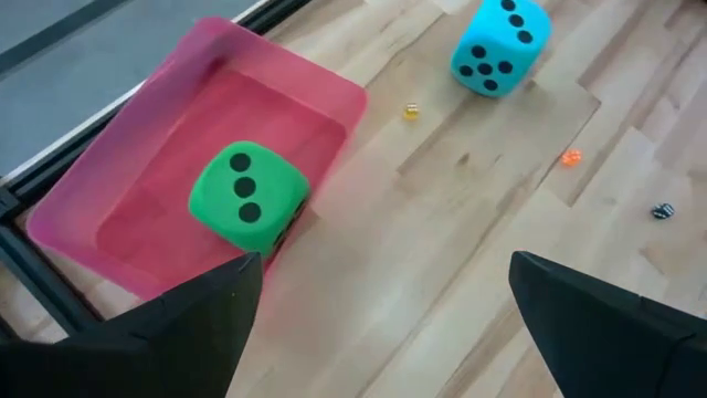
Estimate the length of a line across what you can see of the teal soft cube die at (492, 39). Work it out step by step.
Real span ≈ 8.2 cm
Endpoints: (469, 25), (535, 65)
Span in pixels = √((535 − 469)² + (65 − 25)²) = 77 px
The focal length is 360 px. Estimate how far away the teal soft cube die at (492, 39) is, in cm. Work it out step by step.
Depth = focal length × real span / span in pixels = 360 × 8.2 / 77 = 38.3 cm
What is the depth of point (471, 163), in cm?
41.0
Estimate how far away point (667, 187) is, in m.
0.43
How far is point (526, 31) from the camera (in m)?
0.37
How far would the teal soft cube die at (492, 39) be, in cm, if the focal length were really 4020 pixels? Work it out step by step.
Depth = focal length × real span / span in pixels = 4020 × 8.2 / 77 = 428.1 cm
